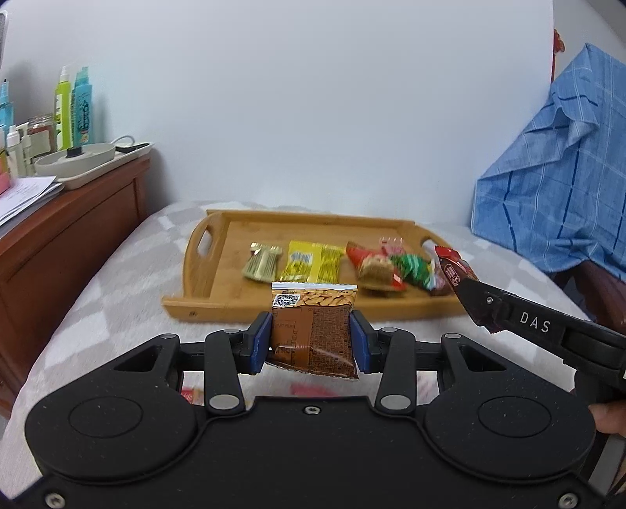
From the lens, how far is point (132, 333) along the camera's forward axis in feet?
0.82

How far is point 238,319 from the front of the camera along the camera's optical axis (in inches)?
10.81

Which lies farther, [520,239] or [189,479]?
[520,239]

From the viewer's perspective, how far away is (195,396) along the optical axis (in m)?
0.19

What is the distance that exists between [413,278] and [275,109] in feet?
1.48

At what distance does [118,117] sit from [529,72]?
1069 mm

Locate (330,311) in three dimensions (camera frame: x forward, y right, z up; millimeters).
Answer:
(151, 10, -33)

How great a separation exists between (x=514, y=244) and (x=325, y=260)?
518 mm

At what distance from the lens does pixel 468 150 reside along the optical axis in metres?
0.64

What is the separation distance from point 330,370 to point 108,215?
0.46m

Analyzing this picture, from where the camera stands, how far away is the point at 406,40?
50.7 centimetres

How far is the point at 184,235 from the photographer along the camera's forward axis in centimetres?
44.9

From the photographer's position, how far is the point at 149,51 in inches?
18.46

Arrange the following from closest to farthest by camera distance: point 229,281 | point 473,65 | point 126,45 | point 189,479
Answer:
1. point 189,479
2. point 229,281
3. point 126,45
4. point 473,65

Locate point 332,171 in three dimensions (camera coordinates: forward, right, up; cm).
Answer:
(64.8, 4.6, 17.1)

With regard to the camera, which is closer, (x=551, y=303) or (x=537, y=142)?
(x=551, y=303)

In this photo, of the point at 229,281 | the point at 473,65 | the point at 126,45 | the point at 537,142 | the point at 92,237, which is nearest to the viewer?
the point at 229,281

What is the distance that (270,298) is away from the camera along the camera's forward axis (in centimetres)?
31.1

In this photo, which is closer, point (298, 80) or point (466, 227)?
point (298, 80)

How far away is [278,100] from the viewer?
1.851ft

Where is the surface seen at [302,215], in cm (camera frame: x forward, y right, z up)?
(49.6, -1.7, 5.4)

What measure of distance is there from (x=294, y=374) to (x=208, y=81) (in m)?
0.59

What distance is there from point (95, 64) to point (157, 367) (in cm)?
78.0
